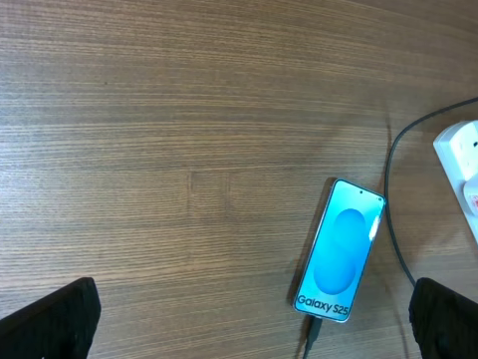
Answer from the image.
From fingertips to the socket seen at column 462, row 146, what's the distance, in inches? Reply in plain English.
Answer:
Straight-line range from the fingertips to the socket seen at column 462, row 146: 15 inches.
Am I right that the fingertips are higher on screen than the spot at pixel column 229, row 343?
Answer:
Yes.
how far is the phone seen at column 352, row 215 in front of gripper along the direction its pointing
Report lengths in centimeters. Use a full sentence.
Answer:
Only counting the approach direction, the phone seen at column 352, row 215 is forward of the fingertip plane by 23 centimeters.
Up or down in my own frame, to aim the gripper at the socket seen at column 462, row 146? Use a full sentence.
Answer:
In the gripper's own frame, pointing straight at the socket seen at column 462, row 146 requires the gripper to move down.
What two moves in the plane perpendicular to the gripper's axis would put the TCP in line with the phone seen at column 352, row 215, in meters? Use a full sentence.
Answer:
To line the gripper up with the phone seen at column 352, row 215 in its own frame, it should move 0.10 meters to the right and 0.12 meters down.
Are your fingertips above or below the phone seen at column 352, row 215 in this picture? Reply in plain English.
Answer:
In the picture, the fingertips are below the phone seen at column 352, row 215.
